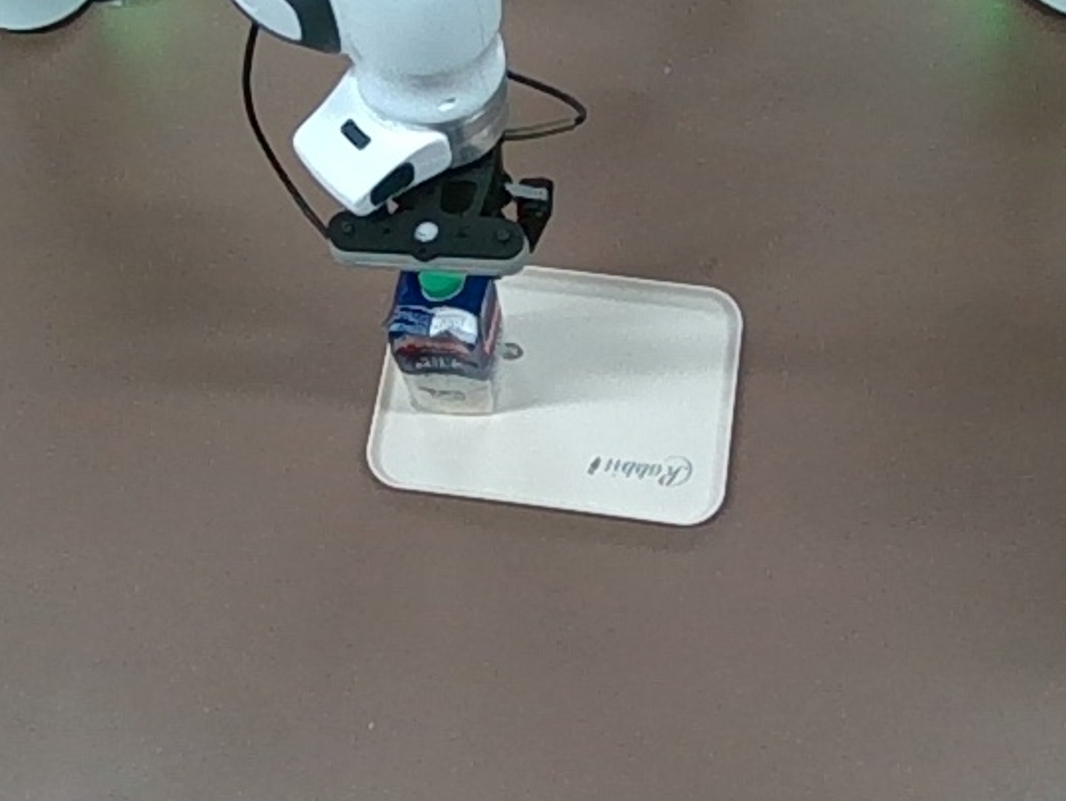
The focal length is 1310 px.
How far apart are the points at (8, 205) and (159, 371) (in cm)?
23.2
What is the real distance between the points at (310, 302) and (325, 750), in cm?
39.4
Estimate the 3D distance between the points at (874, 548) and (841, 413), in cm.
12.1
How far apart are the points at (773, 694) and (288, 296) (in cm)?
54.7
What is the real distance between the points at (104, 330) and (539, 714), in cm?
51.9
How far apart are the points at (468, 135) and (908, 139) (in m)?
0.61
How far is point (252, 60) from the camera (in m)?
1.27
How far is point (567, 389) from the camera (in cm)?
113.7
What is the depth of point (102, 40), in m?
1.28
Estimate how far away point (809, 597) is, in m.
1.07
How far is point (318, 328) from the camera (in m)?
1.16
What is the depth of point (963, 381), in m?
1.13
